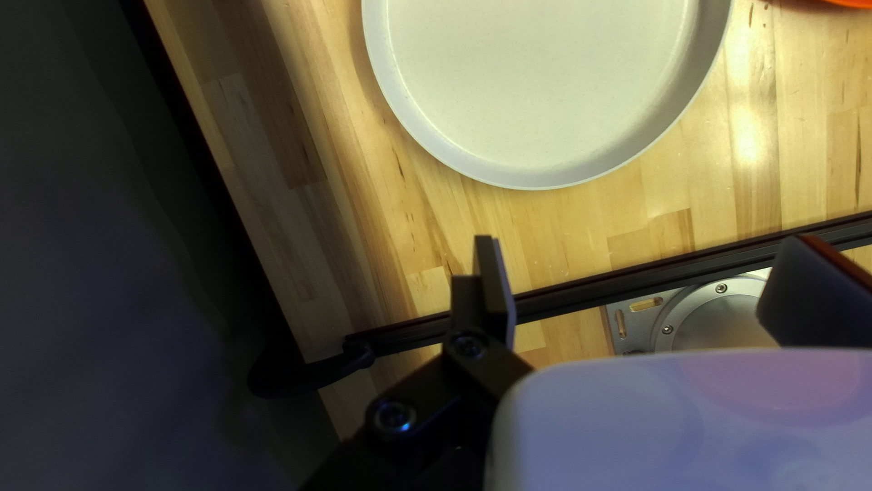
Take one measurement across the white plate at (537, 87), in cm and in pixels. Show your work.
Physical size ≈ 22.5 cm
Opposite edges: (384, 94), (695, 94)
Size in the image = 695 - 384 = 311 px
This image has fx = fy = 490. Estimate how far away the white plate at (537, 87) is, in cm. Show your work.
Depth = focal length · physical size / size in the image = 490 · 22.5 / 311 = 35.5 cm
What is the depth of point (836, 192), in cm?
38.6
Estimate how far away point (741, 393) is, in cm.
7.2
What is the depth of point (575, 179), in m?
0.373
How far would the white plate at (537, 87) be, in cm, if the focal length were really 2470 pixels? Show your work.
Depth = focal length · physical size / size in the image = 2470 · 22.5 / 311 = 178.7 cm
